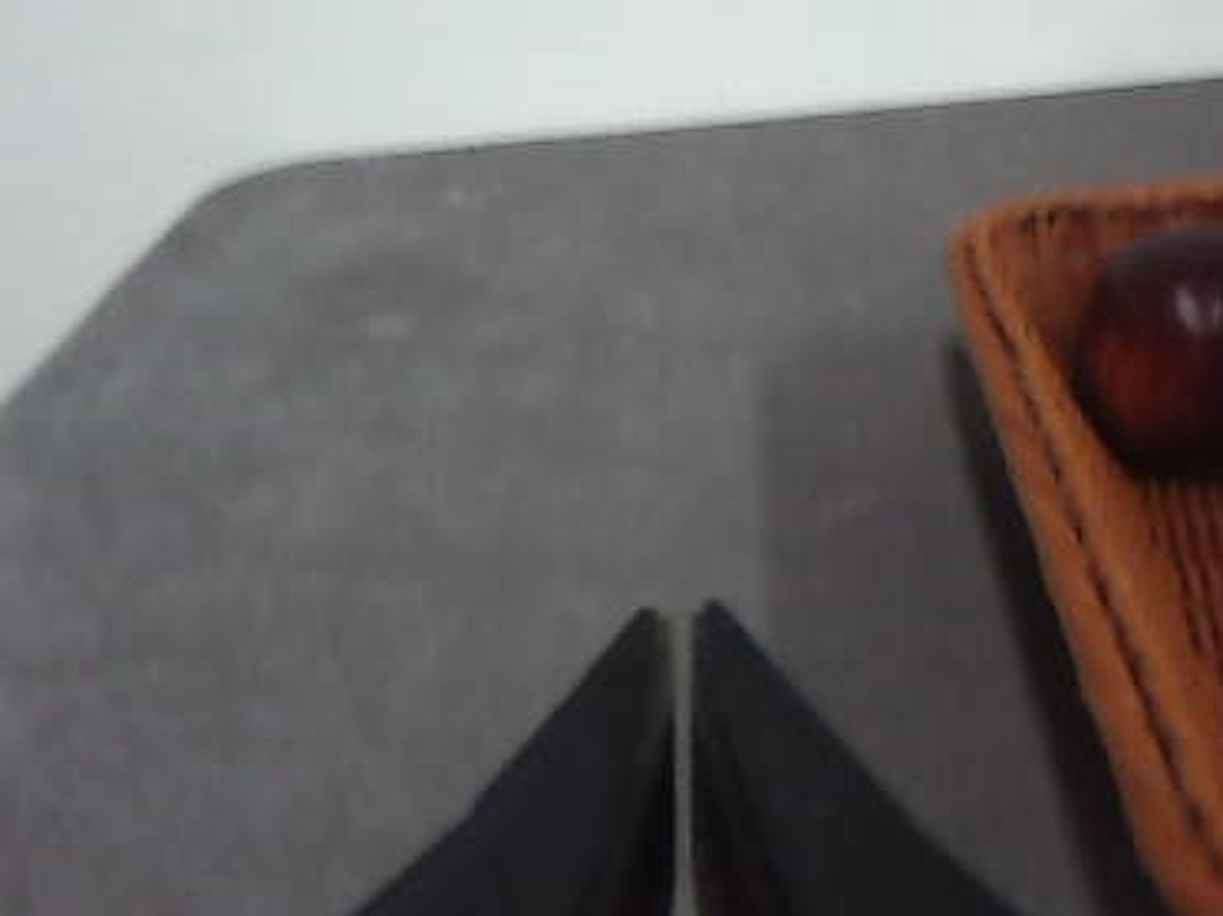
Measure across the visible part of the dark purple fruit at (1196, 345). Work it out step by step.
True span ~ 6.1 cm
Endpoints: (1175, 228), (1217, 461)
Span in pixels = sqrt((1217 - 1175)**2 + (461 - 228)**2) = 237 px
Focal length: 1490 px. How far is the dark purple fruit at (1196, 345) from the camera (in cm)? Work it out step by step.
Distance = focal length * true span / span in pixels = 1490 * 6.1 / 237 = 38.4 cm
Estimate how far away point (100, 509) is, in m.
0.463
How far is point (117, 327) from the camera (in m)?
0.595
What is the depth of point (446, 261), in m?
0.623
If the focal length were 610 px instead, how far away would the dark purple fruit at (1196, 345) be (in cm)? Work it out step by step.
Distance = focal length * true span / span in pixels = 610 * 6.1 / 237 = 15.7 cm
